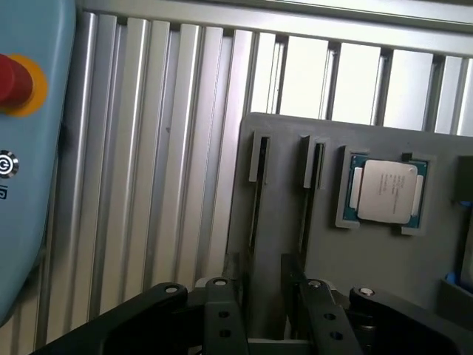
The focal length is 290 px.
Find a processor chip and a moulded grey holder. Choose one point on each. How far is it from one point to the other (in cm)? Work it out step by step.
Processor chip: at (386, 197), depth ≈ 20.1 cm
Moulded grey holder: at (291, 180), depth ≈ 21.5 cm
Difference across the image ≈ 6.5 cm
Depth difference = 21.5 − 20.1 = 1.4 cm
Distance = √(difference across the image² + depth difference²) = √(6.5² + 1.4²) = 6.6 cm
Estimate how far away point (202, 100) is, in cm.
22.2
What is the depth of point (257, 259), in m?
0.218
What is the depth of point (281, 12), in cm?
22.0
